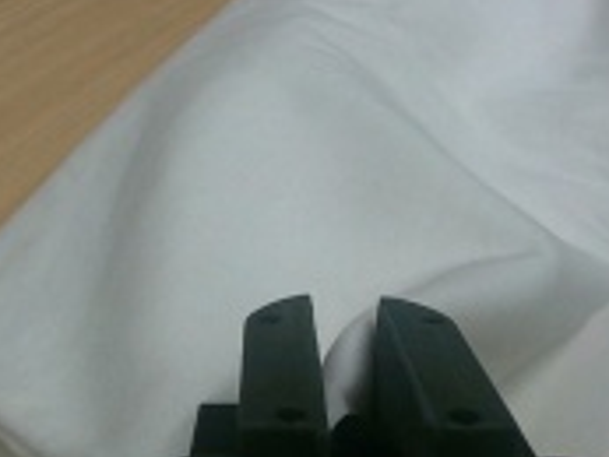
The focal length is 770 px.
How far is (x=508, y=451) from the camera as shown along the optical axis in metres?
0.074

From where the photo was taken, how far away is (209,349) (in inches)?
5.34

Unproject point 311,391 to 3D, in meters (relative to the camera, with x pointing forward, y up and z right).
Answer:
(0.082, -0.018, 0.001)

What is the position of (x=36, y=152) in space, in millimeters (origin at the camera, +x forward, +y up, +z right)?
(251, 25, -89)

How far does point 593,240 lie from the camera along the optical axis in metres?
0.186

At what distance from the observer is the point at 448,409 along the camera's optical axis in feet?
0.254

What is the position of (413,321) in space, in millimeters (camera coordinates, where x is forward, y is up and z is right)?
(101, -12, 14)

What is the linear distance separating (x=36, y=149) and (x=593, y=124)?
17.1cm

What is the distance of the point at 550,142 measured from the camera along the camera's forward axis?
0.210 meters

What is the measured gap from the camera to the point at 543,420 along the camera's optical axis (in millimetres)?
179

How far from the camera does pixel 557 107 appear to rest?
221 millimetres

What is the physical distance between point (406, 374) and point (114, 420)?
0.064m

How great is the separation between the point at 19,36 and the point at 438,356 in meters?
0.266

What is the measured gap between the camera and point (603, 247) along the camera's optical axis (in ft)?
0.608

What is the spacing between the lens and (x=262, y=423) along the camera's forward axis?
7.5 centimetres
